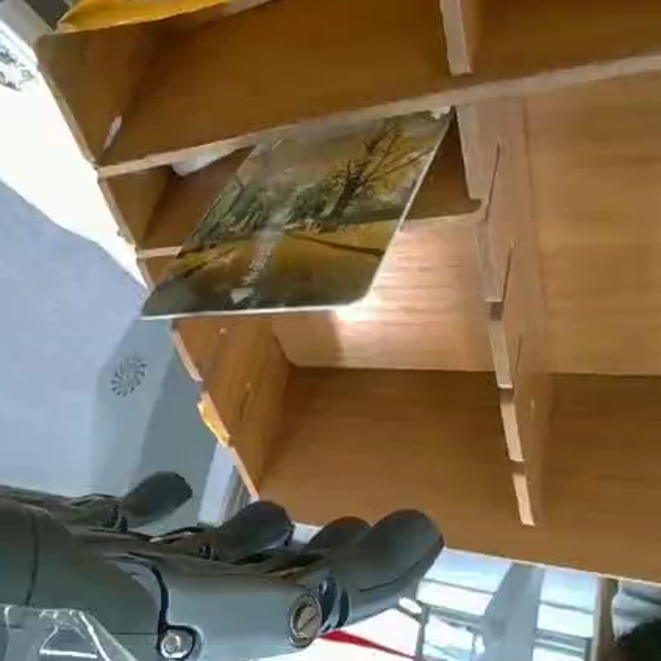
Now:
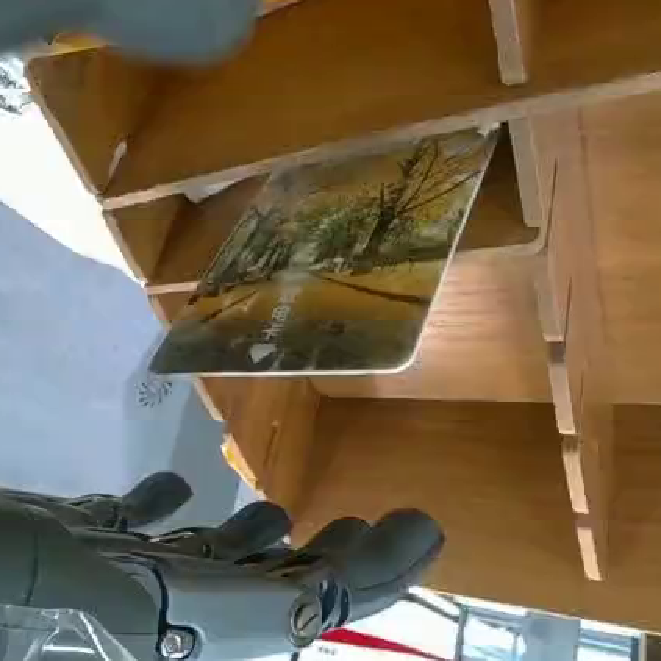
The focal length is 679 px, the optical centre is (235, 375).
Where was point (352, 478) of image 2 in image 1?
[317, 440]
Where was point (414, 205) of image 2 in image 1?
[376, 176]
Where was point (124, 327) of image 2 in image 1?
[97, 316]
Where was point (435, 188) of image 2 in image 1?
[394, 162]
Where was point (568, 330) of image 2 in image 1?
[506, 293]
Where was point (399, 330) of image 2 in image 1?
[358, 275]
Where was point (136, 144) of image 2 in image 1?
[130, 119]
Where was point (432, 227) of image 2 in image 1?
[389, 194]
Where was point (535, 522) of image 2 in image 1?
[477, 477]
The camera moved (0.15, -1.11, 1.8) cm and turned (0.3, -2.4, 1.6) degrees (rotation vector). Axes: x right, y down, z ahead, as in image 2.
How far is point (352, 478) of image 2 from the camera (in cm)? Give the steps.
Same point in image 1: (317, 440)
Lens distortion: small
Without the rotation = (317, 440) rotated by (-0.3, 2.4, -1.6) degrees = (348, 441)
Shift in y = 441 - 478 = -37 px
Pixels from centre = 441 - 375 = 66 px
Depth = (focal length · move down - pixels from centre · move ahead) / shift = (679 · (-1.11) - 66 · 1.8) / (-37) = (-753.69 - 118.8) / (-37) = -872.49 / (-37) = 23.6 cm
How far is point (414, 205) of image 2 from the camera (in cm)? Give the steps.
Same point in image 1: (376, 176)
Lens distortion: small
Without the rotation = (376, 176) rotated by (-0.3, 2.4, -1.6) degrees = (400, 174)
Shift in y = 174 - 205 = -31 px
Pixels from centre = 174 - 375 = -201 px
Depth = (focal length · move down - pixels from centre · move ahead) / shift = (679 · (-1.11) - (-201) · 1.8) / (-31) = (-753.69 - (-361.8)) / (-31) = -391.89 / (-31) = 12.6 cm
